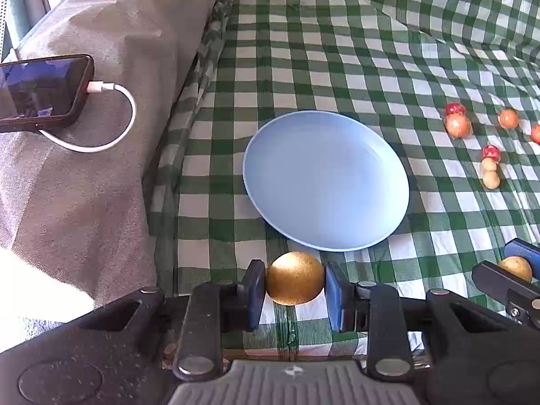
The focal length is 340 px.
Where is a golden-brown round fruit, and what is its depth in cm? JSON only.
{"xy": [295, 277], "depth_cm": 12.9}
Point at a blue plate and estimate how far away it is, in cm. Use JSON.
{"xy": [322, 178], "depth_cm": 39.6}
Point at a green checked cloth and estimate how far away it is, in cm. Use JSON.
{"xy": [379, 8], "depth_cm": 60.8}
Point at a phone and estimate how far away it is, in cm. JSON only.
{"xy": [42, 93], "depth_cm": 19.7}
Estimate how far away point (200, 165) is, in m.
0.38
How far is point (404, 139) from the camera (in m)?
0.47
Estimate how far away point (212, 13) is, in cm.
51.7
